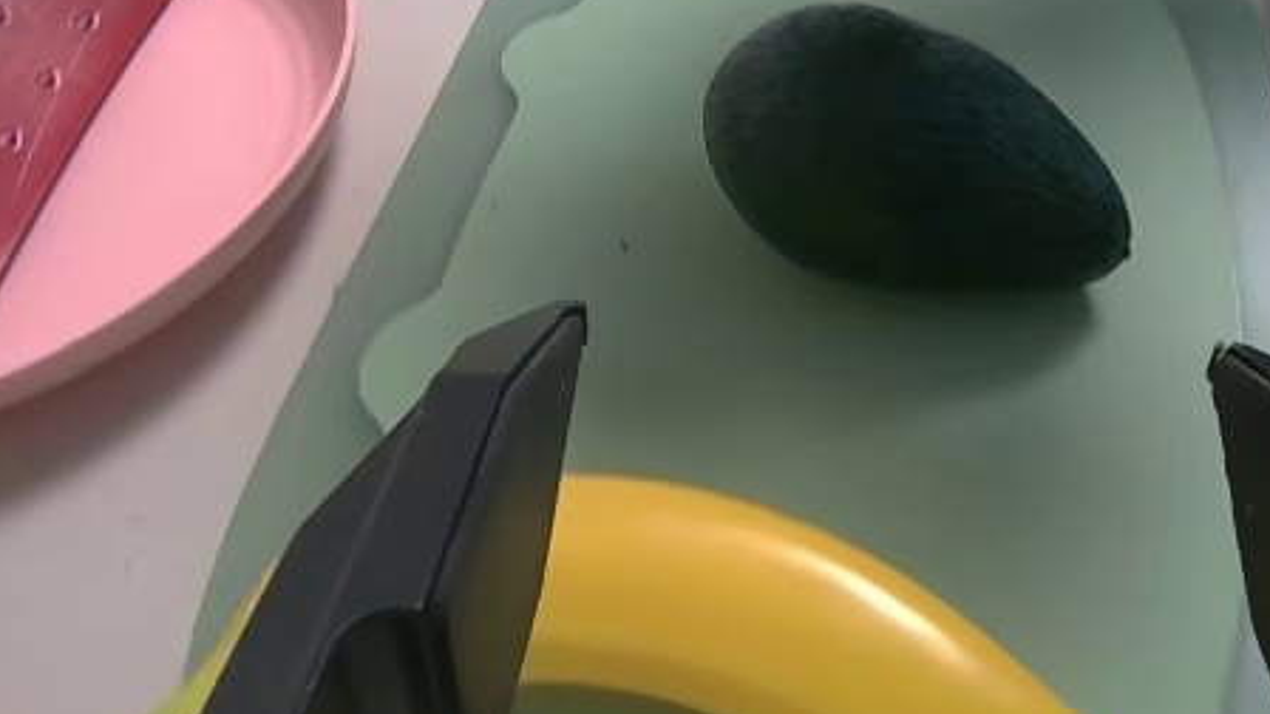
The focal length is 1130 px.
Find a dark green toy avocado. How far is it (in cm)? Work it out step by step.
Position in the image: (877, 145)
Edge pixels: (707, 147), (1092, 147)
Apparent size = 1092 - 707 = 385 px
Physical size ~ 8.5 cm
Depth = focal length * physical size / apparent size = 1130 * 8.5 / 385 = 24.9 cm
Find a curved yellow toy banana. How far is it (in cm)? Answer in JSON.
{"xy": [712, 604], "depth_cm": 18.0}
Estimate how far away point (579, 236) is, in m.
0.273
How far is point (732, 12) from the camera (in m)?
0.323
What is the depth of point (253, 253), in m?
0.269
